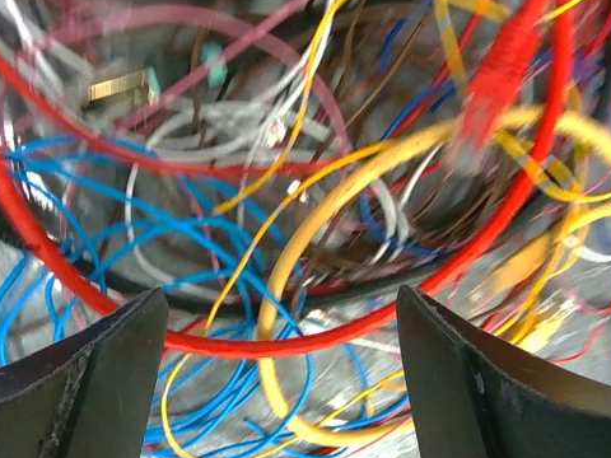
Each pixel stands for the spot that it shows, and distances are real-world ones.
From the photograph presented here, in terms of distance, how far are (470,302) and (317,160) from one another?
0.101 m

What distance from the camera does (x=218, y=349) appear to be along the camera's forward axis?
0.149 meters

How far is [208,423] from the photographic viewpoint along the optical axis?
19.3 centimetres

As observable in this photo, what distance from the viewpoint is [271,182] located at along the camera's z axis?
165 millimetres

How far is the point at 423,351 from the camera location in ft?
0.395

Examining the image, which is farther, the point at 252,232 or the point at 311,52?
the point at 252,232

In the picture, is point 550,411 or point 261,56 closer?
point 550,411

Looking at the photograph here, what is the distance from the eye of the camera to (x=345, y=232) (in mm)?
181

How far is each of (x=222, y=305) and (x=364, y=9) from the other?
0.353 ft

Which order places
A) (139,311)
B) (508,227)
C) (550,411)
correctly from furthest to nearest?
1. (508,227)
2. (139,311)
3. (550,411)

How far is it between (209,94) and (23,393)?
99 mm

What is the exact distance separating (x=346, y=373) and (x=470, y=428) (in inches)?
4.72

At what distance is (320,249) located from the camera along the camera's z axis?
0.180 meters

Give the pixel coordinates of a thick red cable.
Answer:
[253,349]

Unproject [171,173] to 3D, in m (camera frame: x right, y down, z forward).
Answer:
(-0.041, -0.017, 0.151)

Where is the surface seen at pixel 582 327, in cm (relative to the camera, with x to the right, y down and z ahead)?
(13.3, 4.7, 24.1)

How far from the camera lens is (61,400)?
0.078m

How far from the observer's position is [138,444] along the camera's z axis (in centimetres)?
11.8
